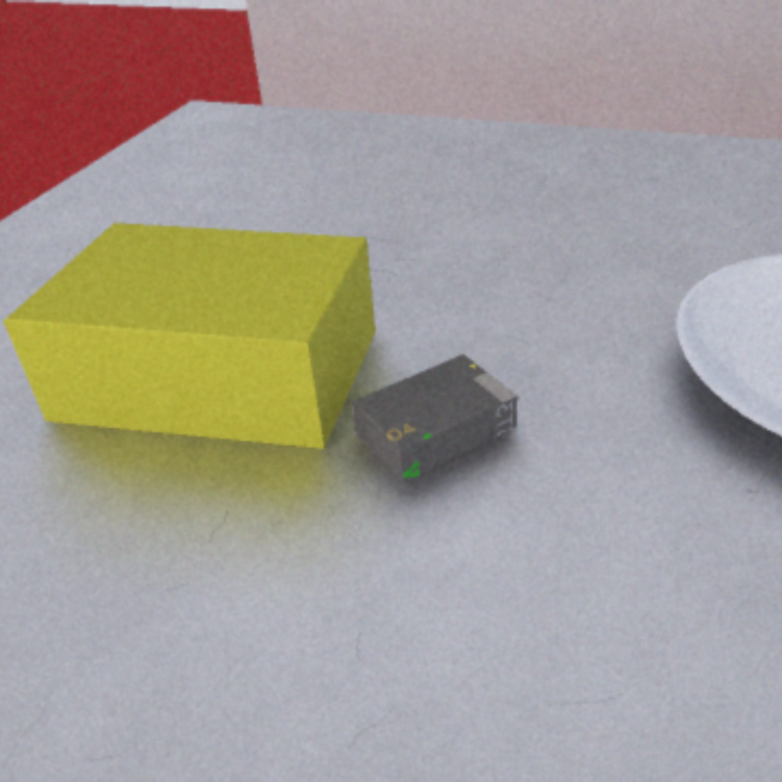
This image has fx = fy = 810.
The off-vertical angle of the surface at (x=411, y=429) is 89 deg.
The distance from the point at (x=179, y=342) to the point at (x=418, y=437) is 0.095 meters.
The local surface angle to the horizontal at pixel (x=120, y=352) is 90 deg.
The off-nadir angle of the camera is 53 deg.
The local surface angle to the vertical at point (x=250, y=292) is 90 deg.
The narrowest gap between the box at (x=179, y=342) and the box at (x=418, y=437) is 0.010 meters.
